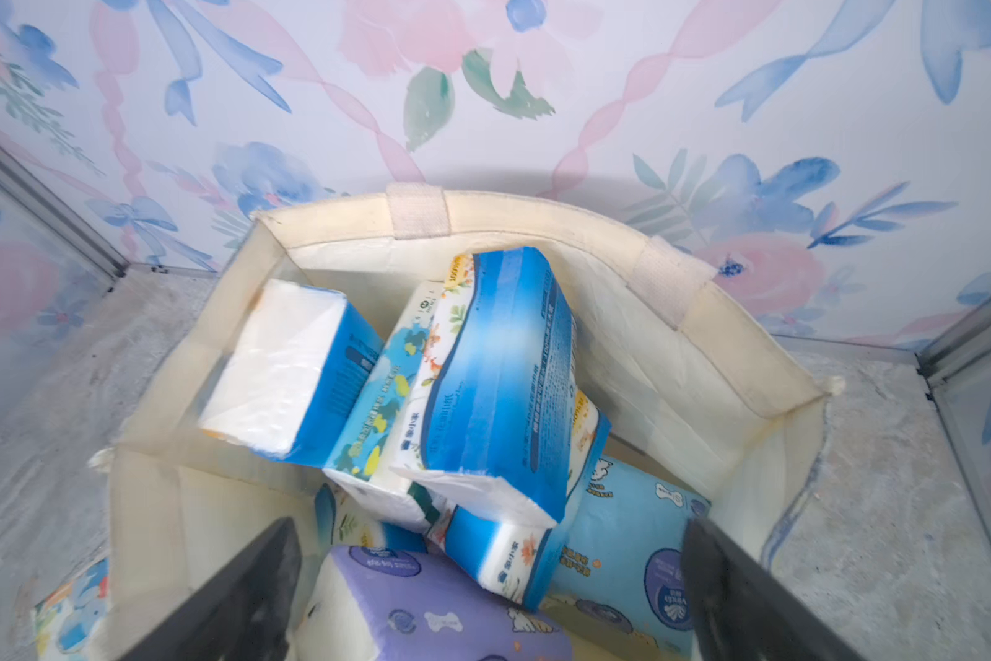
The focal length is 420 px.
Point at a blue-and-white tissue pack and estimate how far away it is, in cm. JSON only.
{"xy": [308, 346], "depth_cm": 24.6}
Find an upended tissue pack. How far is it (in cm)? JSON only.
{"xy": [485, 442], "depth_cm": 19.4}
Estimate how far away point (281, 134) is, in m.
0.451
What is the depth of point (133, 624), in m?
0.174
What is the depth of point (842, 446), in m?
0.432
